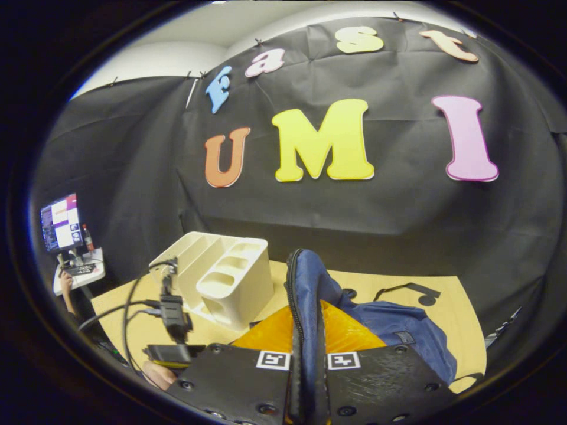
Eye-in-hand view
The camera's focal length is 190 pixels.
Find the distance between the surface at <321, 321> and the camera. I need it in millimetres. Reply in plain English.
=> Seen from the camera, the surface at <321, 321> lies at a depth of 98 millimetres.
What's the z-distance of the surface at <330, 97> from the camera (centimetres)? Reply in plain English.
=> Looking through the camera, the surface at <330, 97> is about 54.8 centimetres away.
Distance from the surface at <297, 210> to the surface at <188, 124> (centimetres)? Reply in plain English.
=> The 3D distance between the surface at <188, 124> and the surface at <297, 210> comes to 83.7 centimetres.
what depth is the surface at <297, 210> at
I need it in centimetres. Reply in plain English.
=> In this image, the depth of the surface at <297, 210> is roughly 67.1 centimetres.
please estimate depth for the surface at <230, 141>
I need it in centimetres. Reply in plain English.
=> In this image, the depth of the surface at <230, 141> is roughly 81.0 centimetres.
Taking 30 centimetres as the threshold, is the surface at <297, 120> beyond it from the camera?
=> yes
